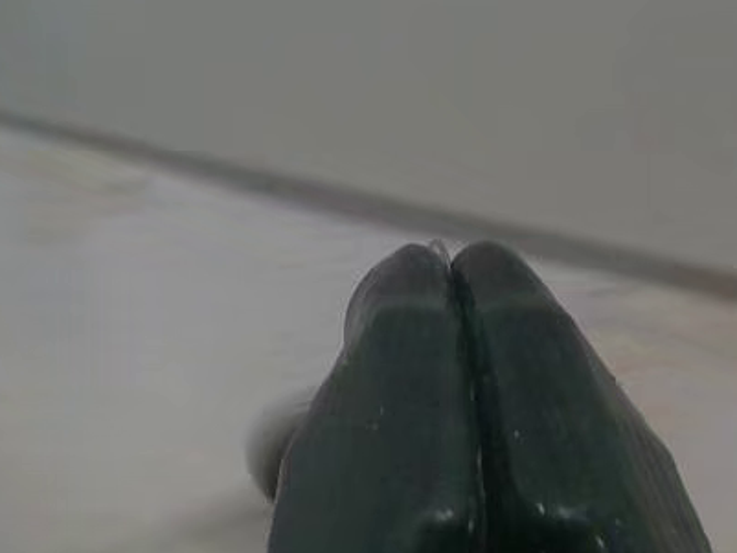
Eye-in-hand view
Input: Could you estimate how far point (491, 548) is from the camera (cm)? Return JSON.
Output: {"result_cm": 6.1}
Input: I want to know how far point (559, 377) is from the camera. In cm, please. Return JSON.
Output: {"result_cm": 6.6}
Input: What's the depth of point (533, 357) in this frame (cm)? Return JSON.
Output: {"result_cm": 6.8}
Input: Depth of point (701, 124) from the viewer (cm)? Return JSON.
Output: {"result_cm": 15.8}
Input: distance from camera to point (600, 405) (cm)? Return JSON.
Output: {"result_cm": 6.5}
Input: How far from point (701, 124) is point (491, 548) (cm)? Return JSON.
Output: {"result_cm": 12.7}
